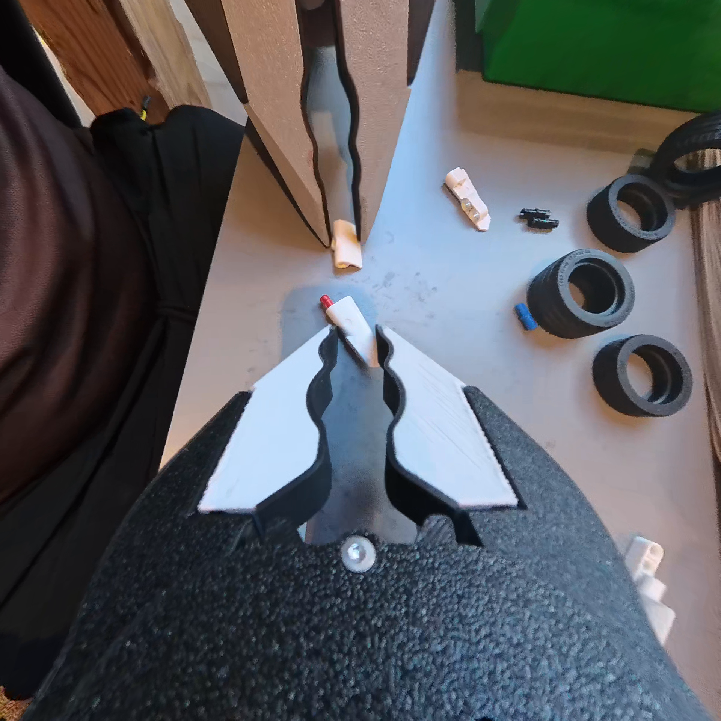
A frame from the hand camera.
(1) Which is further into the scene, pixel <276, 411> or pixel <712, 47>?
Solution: Pixel <712, 47>.
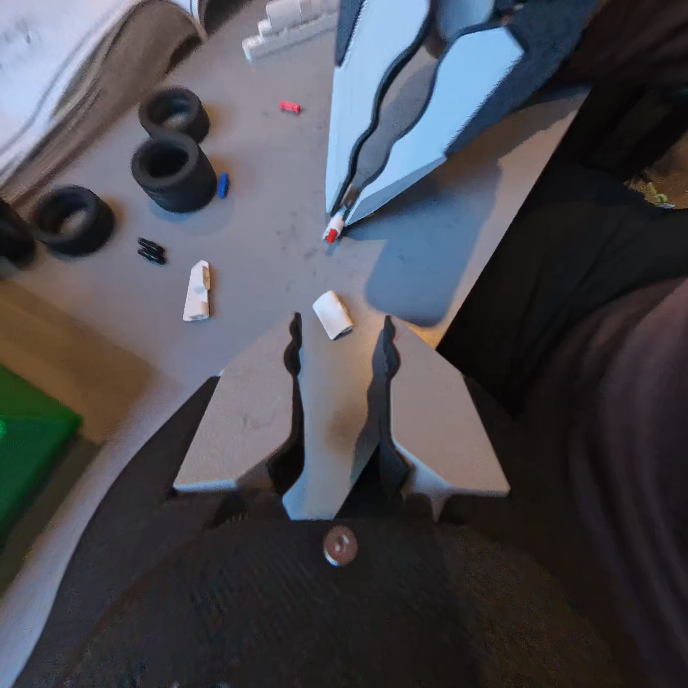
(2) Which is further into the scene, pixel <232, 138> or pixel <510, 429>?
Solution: Pixel <232, 138>.
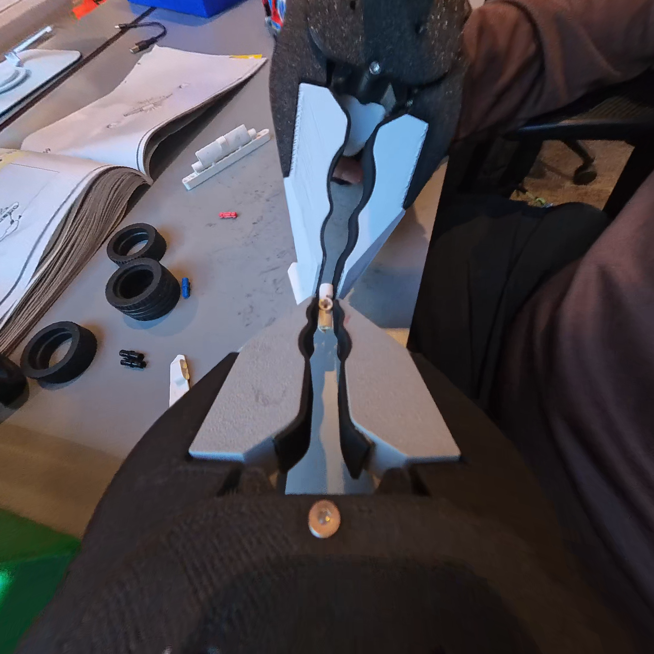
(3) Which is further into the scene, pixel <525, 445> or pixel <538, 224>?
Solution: Pixel <538, 224>.
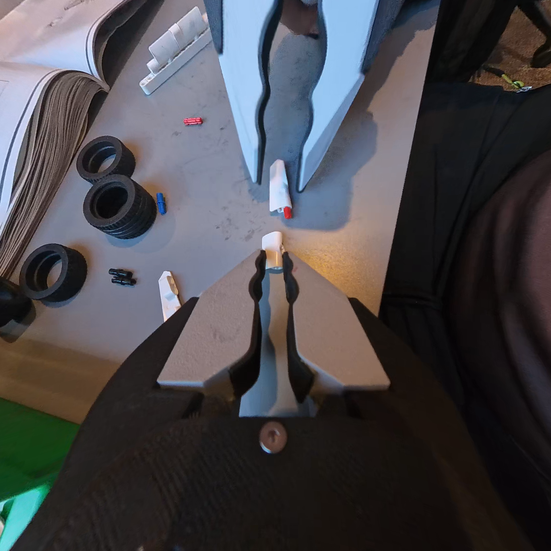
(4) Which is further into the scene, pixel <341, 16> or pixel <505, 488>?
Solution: Pixel <505, 488>.
